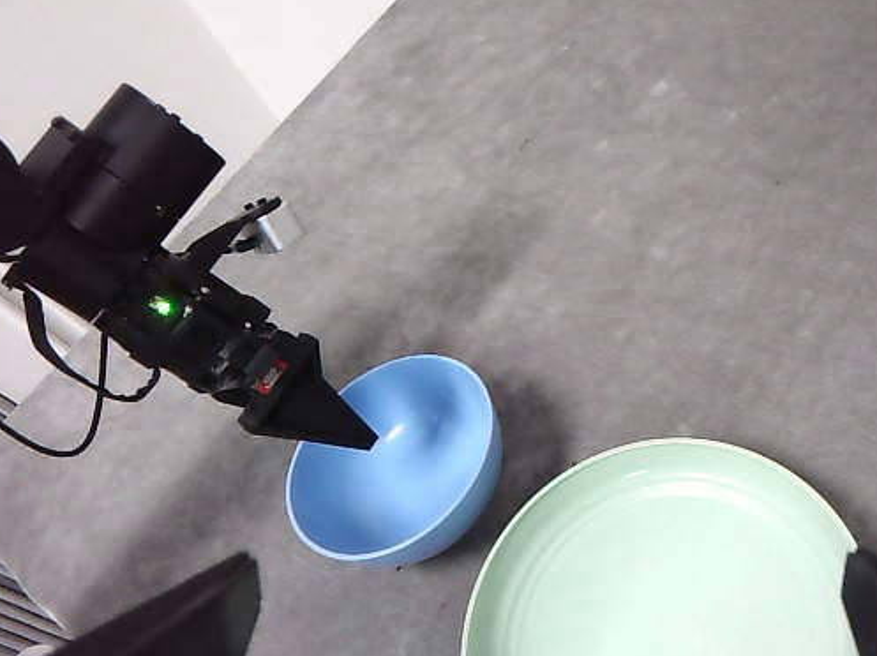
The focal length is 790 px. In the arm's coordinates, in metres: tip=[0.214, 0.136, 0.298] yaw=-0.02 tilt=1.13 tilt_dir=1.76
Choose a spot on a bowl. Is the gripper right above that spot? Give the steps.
Bowl: pixel (404, 468)
Going straight down, the gripper lands: below the image
Error right in the image ≈ -0.206 m
Error up in the image ≈ 0.231 m
Image right, in the arm's axes = (cos(yaw), sin(yaw)) = (cos(-0.02), sin(-0.02)) = (1.000, -0.020)
Image up, in the arm's axes = (-sin(yaw), cos(yaw)) = (0.020, 1.000)
Move = error right × image right + error up × image up = -0.206 × (1.000, -0.020) + 0.231 × (0.020, 1.000) = (-0.201, 0.235) m
Target = tip + move = (0.214, 0.136) + (-0.201, 0.235) = (0.013, 0.371) m
Length of the move = √((-0.201)² + 0.235²) = 0.309 m
Lined up (within 0.02 m)? 0.309 ≥ 0.02, so no
